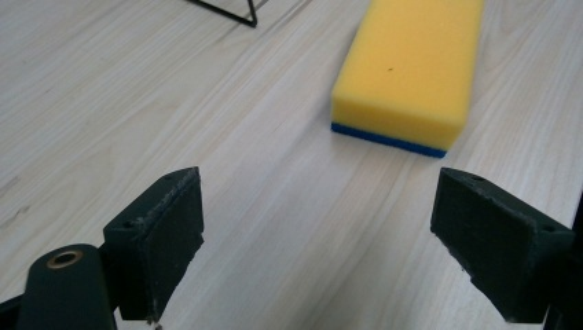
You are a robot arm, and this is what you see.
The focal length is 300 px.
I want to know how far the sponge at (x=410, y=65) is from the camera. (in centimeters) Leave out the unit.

16.6

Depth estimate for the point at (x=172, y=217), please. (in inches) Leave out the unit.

2.9

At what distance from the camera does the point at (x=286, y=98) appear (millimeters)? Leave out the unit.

208

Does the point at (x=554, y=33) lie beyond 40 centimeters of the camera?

Nope.

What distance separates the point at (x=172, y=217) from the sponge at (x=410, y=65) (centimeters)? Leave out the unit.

14.9

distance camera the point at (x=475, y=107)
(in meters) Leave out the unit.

0.190

